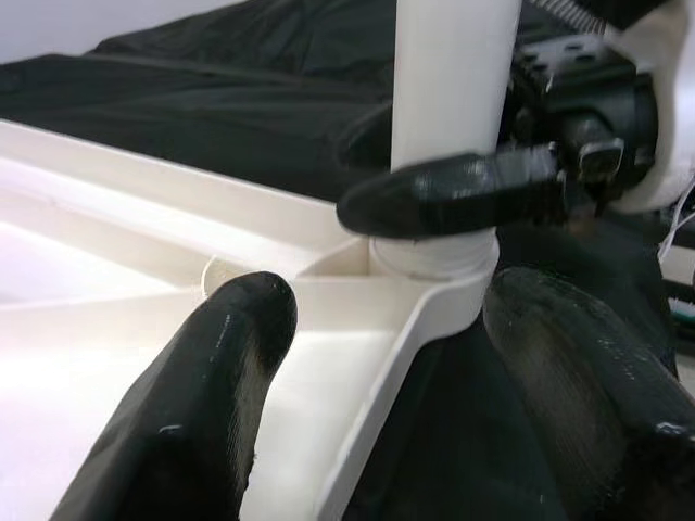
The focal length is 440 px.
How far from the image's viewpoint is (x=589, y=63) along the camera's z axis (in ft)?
0.453

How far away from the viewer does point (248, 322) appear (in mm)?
74

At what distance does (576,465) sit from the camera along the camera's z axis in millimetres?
66

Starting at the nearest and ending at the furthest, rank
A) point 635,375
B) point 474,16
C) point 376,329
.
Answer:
point 635,375, point 474,16, point 376,329

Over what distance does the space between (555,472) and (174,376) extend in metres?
0.062

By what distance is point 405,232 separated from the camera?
6.17 inches

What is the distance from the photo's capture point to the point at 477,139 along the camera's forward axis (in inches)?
5.79

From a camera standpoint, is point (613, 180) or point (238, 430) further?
point (613, 180)

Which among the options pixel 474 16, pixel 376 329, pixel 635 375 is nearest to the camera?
pixel 635 375

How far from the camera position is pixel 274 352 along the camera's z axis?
3.49 inches

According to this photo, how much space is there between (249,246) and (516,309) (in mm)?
177

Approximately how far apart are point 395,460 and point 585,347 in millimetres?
113

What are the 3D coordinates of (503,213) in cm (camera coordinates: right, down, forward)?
(5.0, -1.5, 14.4)

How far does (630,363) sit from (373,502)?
0.115m

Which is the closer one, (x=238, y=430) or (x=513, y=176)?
(x=238, y=430)

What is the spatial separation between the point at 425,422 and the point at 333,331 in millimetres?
55

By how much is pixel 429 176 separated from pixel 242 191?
0.117 m

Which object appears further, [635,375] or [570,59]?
[570,59]

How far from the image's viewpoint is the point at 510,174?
0.139m

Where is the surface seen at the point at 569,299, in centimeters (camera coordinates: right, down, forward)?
(3.9, 0.7, 7.7)

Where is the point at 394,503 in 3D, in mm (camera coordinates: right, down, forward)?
(15, 83, 149)

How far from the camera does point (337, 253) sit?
8.03 inches

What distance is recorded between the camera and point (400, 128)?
15.7 cm
